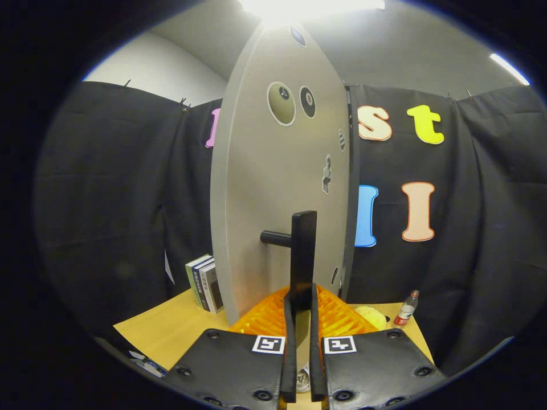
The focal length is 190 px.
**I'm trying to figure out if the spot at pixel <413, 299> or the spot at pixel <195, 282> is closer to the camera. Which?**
The spot at pixel <413, 299>.

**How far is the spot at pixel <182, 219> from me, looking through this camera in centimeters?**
The camera is 99.5 cm from the spot at pixel <182, 219>.

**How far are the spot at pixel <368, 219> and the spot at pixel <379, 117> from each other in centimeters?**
Looks like 56.2 cm.

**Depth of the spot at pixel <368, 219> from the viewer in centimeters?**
It's about 70.9 cm away.

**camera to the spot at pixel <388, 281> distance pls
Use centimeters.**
Roughly 66.9 cm from the viewpoint.

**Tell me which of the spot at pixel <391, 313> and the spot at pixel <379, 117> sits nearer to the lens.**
The spot at pixel <391, 313> is the nearer one.

